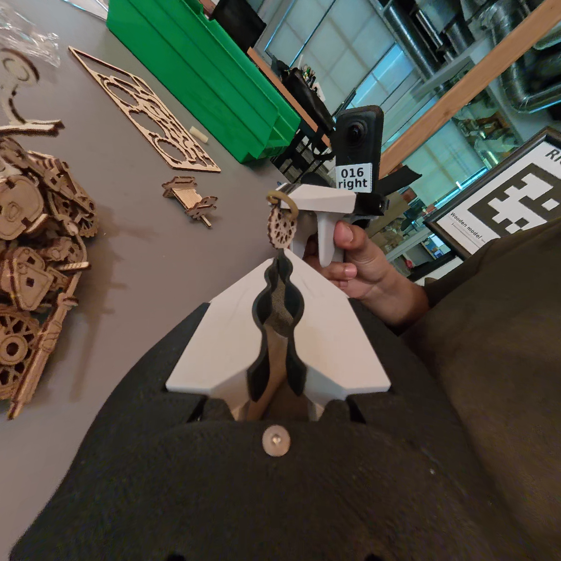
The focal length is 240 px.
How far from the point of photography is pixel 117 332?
12.9cm

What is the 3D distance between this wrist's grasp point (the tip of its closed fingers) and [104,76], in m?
0.31

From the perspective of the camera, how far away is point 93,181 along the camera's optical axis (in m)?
0.18

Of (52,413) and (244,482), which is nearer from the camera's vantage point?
(244,482)

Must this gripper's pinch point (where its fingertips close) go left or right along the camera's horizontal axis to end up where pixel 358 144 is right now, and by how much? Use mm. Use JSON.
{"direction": "right", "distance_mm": 79}

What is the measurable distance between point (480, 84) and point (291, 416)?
9.869 feet

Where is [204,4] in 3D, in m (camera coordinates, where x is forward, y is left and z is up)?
(2.255, 0.729, 2.642)

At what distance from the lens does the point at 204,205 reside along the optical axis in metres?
0.22

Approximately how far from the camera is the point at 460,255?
0.61 meters

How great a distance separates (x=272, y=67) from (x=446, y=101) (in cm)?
163.8

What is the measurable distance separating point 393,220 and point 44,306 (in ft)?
15.29

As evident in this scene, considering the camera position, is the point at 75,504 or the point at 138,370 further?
the point at 138,370

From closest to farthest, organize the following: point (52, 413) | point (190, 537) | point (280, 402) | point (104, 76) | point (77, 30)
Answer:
point (190, 537)
point (52, 413)
point (280, 402)
point (104, 76)
point (77, 30)

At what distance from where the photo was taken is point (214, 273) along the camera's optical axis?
0.678 feet

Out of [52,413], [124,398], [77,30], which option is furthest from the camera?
[77,30]

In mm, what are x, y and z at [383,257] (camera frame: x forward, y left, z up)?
(256, -112, 25)

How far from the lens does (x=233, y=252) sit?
9.67 inches

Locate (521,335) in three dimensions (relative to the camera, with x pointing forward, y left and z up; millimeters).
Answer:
(176, -180, -41)

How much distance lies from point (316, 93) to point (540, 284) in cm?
261.6

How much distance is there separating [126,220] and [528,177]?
2.685 ft

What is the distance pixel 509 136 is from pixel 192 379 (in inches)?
246.49

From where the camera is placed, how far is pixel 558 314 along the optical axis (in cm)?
16.9

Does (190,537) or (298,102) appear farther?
(298,102)

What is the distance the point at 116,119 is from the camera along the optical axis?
23.8 cm

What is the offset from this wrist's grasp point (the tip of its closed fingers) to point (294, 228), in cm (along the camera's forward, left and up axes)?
(0.2, -0.9, 2.0)

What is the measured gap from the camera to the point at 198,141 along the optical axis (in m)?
0.34

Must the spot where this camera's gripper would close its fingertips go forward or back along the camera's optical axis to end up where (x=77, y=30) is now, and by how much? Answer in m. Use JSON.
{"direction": "forward", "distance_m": 0.133}
